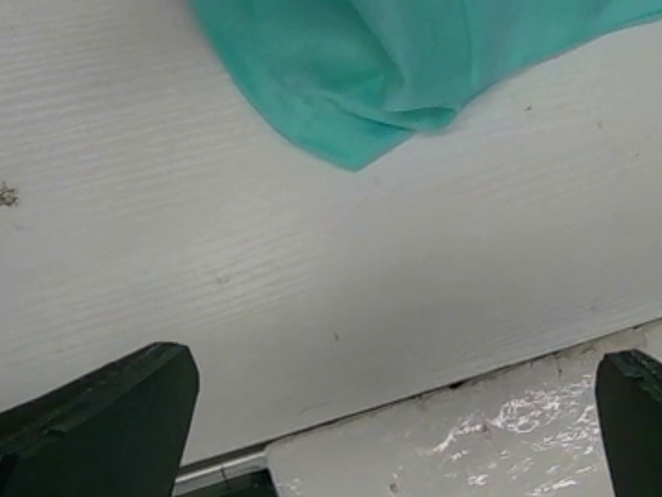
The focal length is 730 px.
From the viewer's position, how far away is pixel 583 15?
0.286 metres

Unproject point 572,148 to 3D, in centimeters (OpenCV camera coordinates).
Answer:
(10.8, -4.5, 31.5)

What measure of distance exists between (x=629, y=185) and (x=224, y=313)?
193mm

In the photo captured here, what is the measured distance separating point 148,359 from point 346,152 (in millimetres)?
178

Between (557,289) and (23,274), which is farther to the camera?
(557,289)

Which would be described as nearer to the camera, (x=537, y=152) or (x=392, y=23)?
(x=392, y=23)

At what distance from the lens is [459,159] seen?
31.0cm

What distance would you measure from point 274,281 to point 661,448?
22.3 centimetres

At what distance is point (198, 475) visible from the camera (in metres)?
0.340

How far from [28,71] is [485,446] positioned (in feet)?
0.856

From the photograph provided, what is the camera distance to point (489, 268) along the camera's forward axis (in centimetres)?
32.8

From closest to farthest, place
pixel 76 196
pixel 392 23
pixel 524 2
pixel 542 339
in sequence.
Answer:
pixel 392 23
pixel 524 2
pixel 76 196
pixel 542 339

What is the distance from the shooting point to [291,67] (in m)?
0.283

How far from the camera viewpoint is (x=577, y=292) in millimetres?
338

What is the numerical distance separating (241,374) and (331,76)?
13.6 centimetres

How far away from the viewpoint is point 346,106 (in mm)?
282

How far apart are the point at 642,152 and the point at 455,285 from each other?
0.349 ft

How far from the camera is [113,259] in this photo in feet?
0.995

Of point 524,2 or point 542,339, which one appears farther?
point 542,339

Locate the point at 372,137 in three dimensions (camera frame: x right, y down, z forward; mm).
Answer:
(17, -45, 294)

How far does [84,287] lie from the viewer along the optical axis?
1.001 ft

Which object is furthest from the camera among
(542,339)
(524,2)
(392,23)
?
(542,339)

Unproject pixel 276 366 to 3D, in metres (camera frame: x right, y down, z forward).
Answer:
(-0.024, 0.053, 0.328)
